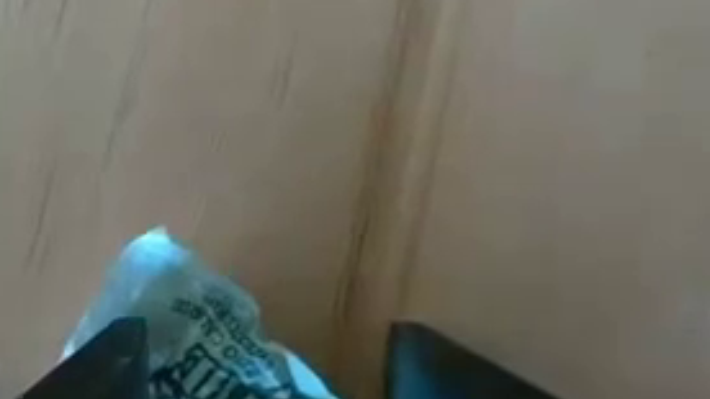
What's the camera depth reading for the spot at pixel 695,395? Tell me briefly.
Approximately 11.1 cm.
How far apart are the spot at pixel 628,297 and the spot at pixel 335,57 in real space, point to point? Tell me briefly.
Around 4.7 cm.
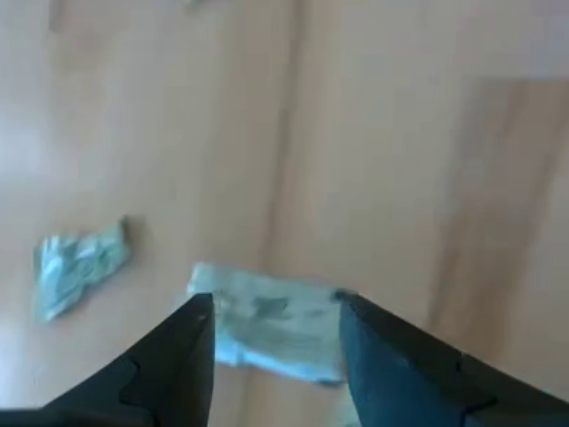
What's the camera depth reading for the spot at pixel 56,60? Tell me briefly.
Approximately 19.8 cm.
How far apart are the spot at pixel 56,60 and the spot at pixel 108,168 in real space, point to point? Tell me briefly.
Around 5.8 cm.
